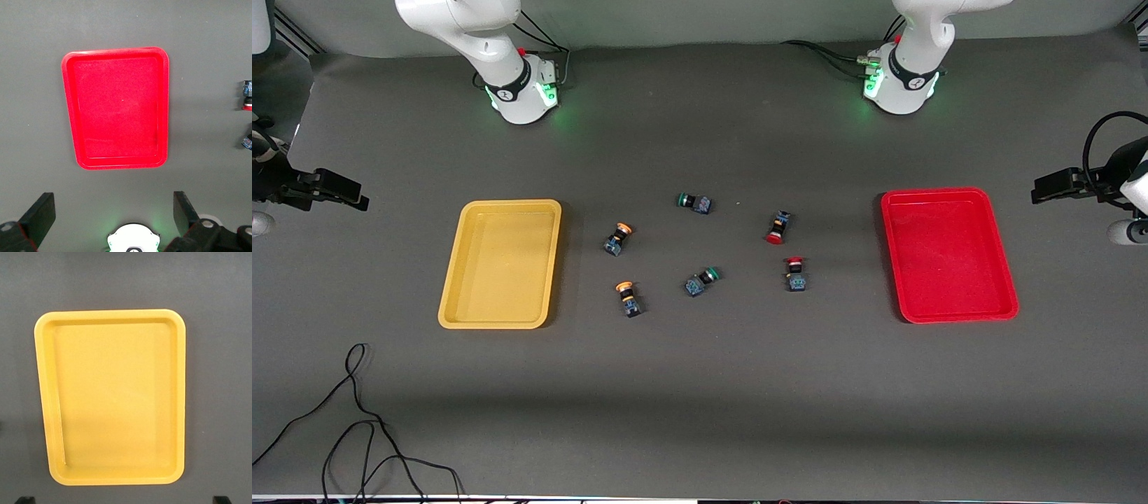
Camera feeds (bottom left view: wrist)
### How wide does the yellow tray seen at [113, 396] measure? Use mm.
266

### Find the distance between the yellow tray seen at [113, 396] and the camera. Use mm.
581

